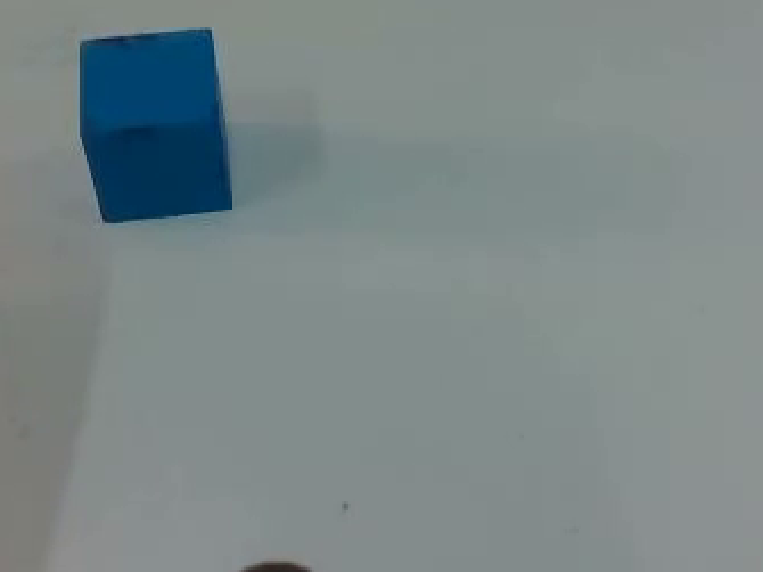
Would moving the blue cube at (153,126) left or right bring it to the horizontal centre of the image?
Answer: right
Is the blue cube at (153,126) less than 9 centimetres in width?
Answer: Yes
